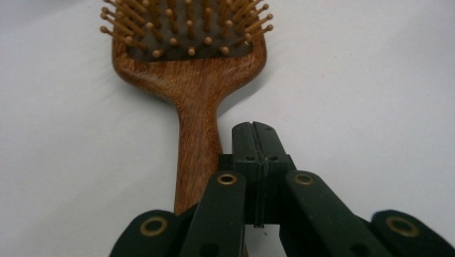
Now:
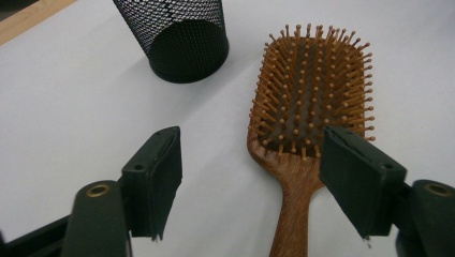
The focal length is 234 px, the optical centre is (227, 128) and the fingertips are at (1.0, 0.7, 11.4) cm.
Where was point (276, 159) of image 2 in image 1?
[156, 71]
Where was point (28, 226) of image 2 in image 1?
out of view
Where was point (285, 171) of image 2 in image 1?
[174, 83]
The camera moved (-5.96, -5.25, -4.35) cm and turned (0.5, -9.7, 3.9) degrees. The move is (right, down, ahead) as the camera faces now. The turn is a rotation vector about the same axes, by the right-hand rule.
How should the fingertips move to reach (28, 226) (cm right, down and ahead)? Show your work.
Same point in image 1: out of view, so can't triangulate
Depth by eye ≈ 17.7 cm
Right of the camera ≈ -15.3 cm
Down from the camera ≈ 7.5 cm
From the fingertips = (right, down, depth) − fingertips = (-15.3, 7.5, 17.7) − (1.0, 0.7, 11.4) = (-16.3, 6.8, 6.3) cm
Between the fingers? no
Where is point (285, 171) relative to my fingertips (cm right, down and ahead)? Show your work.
Same point in image 1: (174, 83)
Lens distortion: small
Without the rotation = (174, 83) rotated by (-0.5, 9.7, -3.9) degrees = (212, 88)
Shift in y = 88 − 171 = -83 px
Pixels from centre = 88 − 128 = -40 px
Depth = (focal length × move down − pixels from centre × move ahead) ÷ shift = (234 × (-5.25) − (-40) × (-4.35)) ÷ (-83) = (-1228.5 − 174) ÷ (-83) = -1402.5 ÷ (-83) = 16.9 cm
Right of the camera = (x − centre x) × depth ÷ focal length = (285 − 227) × 16.9 ÷ 234 = 4.2 cm
Down from the camera = (y − centre y) × depth ÷ focal length = (171 − 128) × 16.9 ÷ 234 = 3.1 cm
From the fingertips = (right, down, depth) − fingertips = (4.2, 3.1, 16.9) − (1.0, 0.7, 11.4) = (3.2, 2.4, 5.5) cm
Between the fingers? no
